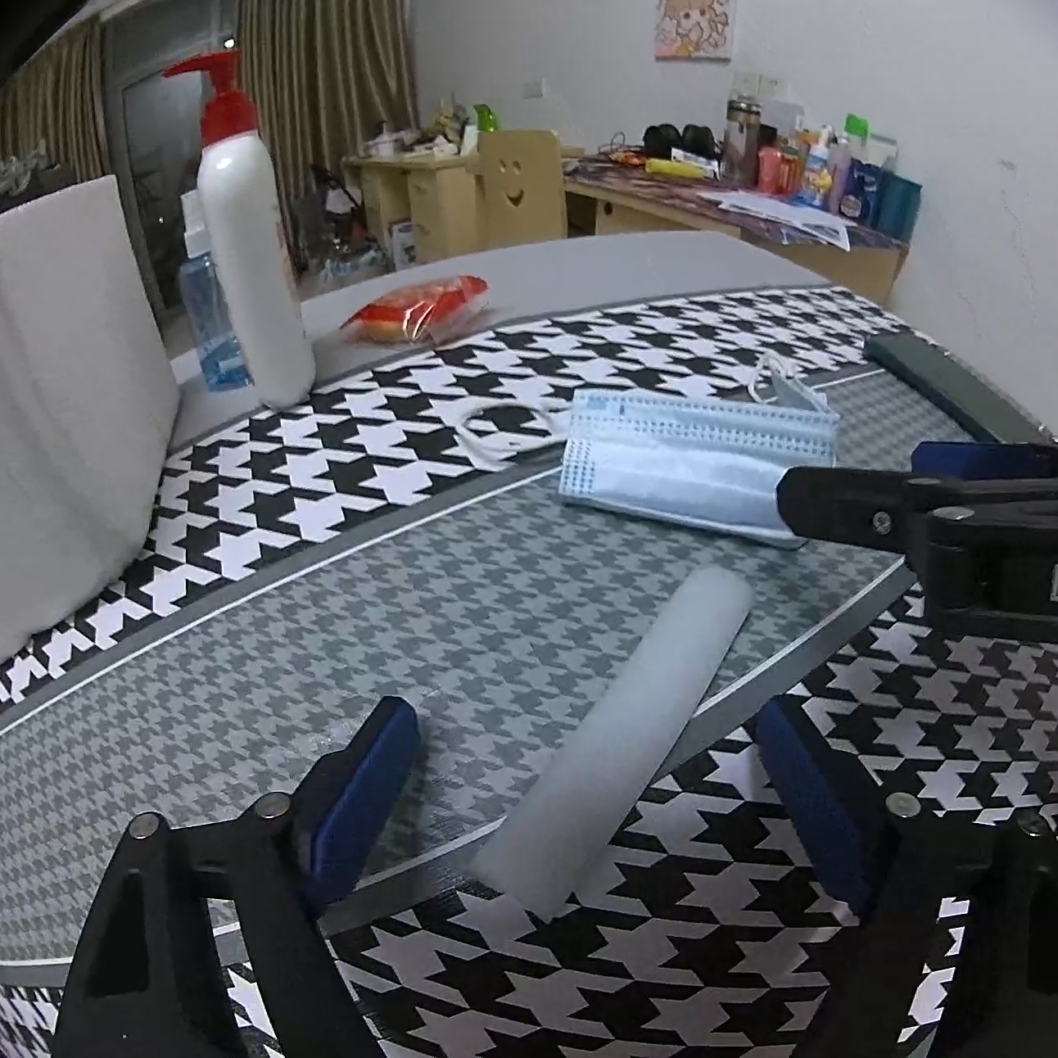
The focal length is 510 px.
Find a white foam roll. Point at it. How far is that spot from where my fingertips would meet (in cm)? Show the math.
Where the fingertips would meet: at (585, 695), depth: about 13.1 cm
White foam roll: at (539, 856), depth: about 9.9 cm
Ahead = object depth - fingertip depth = 9.9 - 13.1 = -3.2 cm
Right of the fingertips: about -1.0 cm
Down from the fingertips: about 3.0 cm
Distance = sqrt(ahead^2 + right^2 + down^2) = sqrt((-3.2)^2 + (-1.0)^2 + 3.0^2) = 4.5 cm
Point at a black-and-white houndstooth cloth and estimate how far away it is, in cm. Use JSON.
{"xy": [279, 483], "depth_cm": 18.1}
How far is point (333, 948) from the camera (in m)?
0.083
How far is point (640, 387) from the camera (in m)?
0.227
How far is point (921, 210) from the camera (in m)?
0.658
